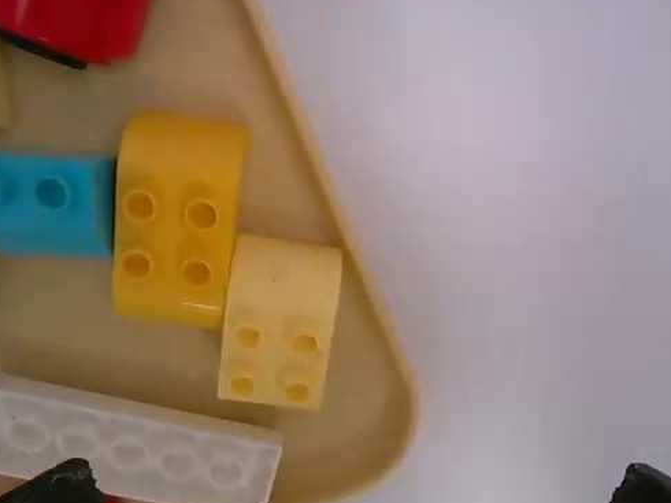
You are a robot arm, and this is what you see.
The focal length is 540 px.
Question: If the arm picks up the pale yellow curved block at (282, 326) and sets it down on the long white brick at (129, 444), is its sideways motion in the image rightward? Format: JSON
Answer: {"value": "no"}

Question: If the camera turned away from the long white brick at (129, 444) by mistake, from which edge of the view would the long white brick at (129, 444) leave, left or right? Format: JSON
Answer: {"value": "left"}

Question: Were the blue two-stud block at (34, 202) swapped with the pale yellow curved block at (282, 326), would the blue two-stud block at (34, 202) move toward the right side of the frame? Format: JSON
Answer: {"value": "yes"}

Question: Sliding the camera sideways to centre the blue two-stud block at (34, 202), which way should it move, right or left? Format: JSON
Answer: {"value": "left"}

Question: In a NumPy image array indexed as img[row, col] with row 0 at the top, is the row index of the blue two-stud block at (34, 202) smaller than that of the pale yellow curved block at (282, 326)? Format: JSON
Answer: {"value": "yes"}

